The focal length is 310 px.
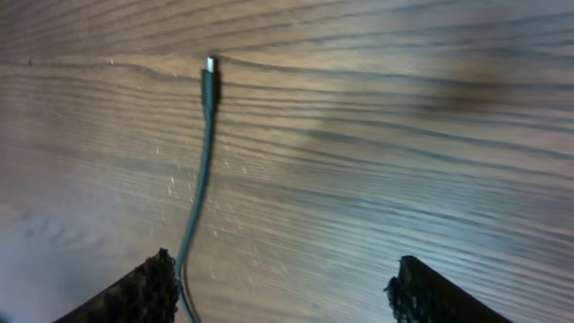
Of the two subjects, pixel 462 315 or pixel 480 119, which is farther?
pixel 480 119

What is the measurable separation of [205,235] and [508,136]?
194 mm

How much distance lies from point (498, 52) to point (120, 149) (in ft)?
0.797

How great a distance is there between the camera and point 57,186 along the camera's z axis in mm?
303

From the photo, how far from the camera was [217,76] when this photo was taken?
17.3 cm

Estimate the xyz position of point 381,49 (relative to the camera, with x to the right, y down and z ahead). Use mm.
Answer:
(41, -48, 131)

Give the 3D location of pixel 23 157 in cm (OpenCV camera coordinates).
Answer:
(-26.6, -0.4, 31.4)

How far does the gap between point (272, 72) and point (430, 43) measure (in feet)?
0.244

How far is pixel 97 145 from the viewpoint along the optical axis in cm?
24.9

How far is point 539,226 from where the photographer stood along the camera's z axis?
0.422ft

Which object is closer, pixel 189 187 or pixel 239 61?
pixel 239 61

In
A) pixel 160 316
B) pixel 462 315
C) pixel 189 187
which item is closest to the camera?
pixel 462 315

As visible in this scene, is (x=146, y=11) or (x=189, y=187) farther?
(x=189, y=187)

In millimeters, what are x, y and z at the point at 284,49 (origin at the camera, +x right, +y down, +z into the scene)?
(-1, -55, 151)

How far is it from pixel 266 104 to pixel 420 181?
0.086 metres

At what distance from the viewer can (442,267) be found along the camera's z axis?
0.508ft

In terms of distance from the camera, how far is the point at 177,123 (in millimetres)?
201

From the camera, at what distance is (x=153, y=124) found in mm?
210

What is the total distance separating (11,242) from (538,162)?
1.852 ft

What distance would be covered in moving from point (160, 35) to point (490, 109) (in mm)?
175

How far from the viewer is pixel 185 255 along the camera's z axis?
9.78 inches

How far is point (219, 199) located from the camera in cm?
20.8

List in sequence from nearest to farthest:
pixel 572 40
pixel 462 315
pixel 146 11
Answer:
pixel 462 315
pixel 572 40
pixel 146 11
